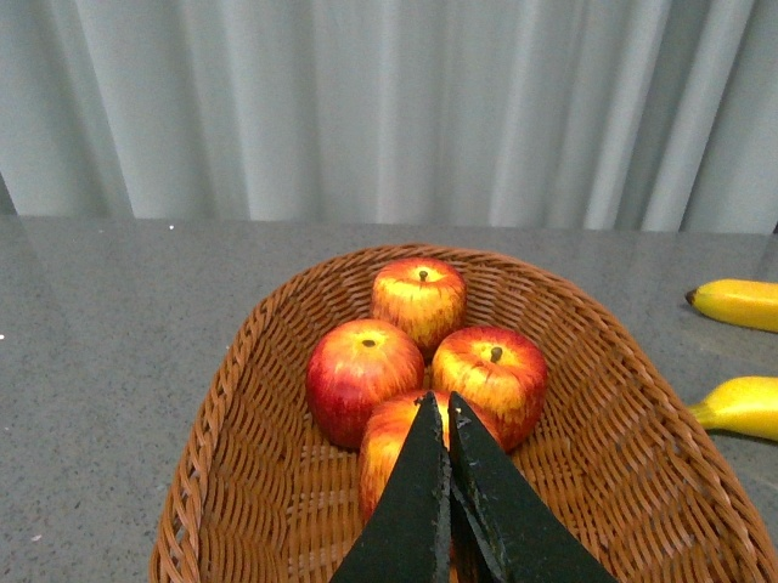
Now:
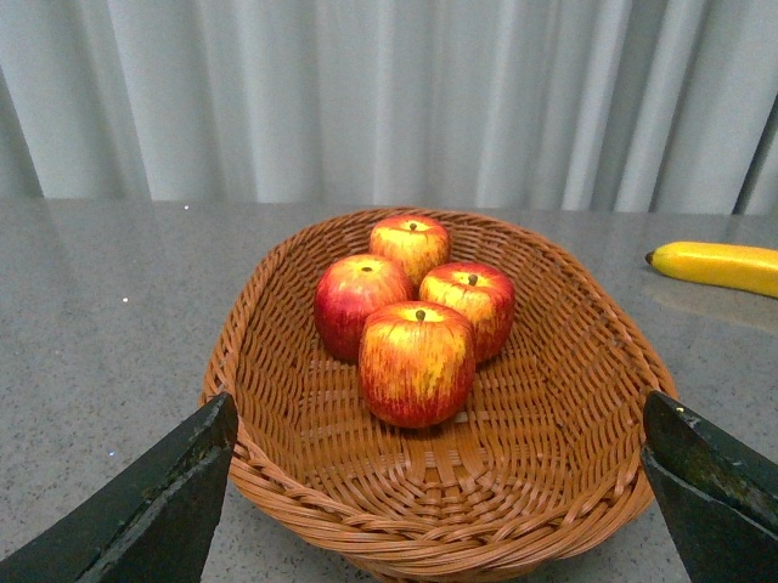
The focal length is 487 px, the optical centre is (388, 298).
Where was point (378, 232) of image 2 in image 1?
[383, 283]
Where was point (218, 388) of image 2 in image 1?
[175, 535]
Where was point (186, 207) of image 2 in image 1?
[171, 226]
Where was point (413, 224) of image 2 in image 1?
[424, 271]
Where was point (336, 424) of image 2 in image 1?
[331, 546]
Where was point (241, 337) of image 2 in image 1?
[212, 445]
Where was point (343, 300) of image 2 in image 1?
[340, 385]
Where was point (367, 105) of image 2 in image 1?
[370, 113]
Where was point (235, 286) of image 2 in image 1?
[219, 332]
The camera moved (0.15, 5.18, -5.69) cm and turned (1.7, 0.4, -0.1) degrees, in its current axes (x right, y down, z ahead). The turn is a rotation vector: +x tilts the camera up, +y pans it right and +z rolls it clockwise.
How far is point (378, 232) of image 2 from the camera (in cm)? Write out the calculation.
Match in image 1: (383, 283)
Lens distortion: small
With the camera's turn undone = (383, 283) rotated by (-1.7, -0.4, 0.1) degrees = (380, 297)
Parallax in y = 297 - 232 = 65 px
Pixels from centre = 297 - 298 = -1 px
Depth = (focal length · move down - pixels from centre · move ahead) / parallax = (487 · 5.18 - (-1) · (-5.69)) / 65 = (2522.66 - 5.69) / 65 = 2516.97 / 65 = 38.7 cm
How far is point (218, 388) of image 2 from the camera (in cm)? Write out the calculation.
Match in image 1: (175, 535)
Lens distortion: small
With the camera's turn undone = (175, 535) rotated by (-1.7, -0.4, 0.1) degrees = (167, 554)
Parallax in y = 554 - 388 = 166 px
Pixels from centre = 554 - 298 = 256 px
Depth = (focal length · move down - pixels from centre · move ahead) / parallax = (487 · 5.18 - 256 · (-5.69)) / 166 = (2522.66 - (-1456.64)) / 166 = 3979.3 / 166 = 24.0 cm
